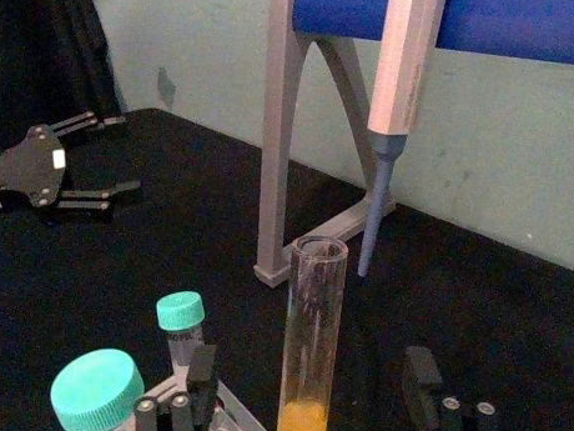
1. Give the depth of pixel (564, 406) relative to the camera.
(A) 30 cm
(B) 77 cm
(C) 48 cm
(D) 123 cm
A
2. Using depth, how far is pixel (139, 226) from pixel (564, 406)?
(A) 42 cm
(B) 19 cm
(C) 28 cm
A
3. How far back from the lens is pixel (139, 226)?
(A) 25 cm
(B) 54 cm
(C) 12 cm
B
4. What is the Euclidean distance between pixel (328, 58) and pixel (520, 334)?
(A) 25 cm
(B) 14 cm
A
5. Is pixel (529, 193) further back in the scene than pixel (520, 334)?
(A) No
(B) Yes
B
6. Is pixel (328, 58) in excess of 50 cm from the lens?
(A) No
(B) Yes
A
7. Quick check: how far is pixel (352, 407) from pixel (529, 193)?
(A) 23 cm
(B) 88 cm
(C) 45 cm
A
